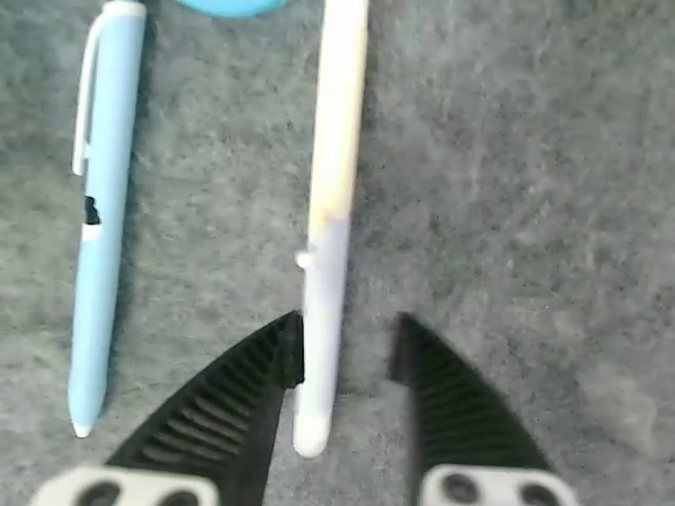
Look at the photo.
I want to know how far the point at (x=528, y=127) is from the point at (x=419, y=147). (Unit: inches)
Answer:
about 1.3 in
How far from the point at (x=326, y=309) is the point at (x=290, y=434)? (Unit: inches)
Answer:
about 2.1 in
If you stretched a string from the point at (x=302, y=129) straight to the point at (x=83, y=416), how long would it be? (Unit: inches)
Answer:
about 4.6 in
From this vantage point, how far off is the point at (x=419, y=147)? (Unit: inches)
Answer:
about 5.7 in
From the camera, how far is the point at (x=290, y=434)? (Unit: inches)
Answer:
about 6.5 in
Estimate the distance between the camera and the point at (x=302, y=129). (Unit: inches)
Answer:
about 5.6 in
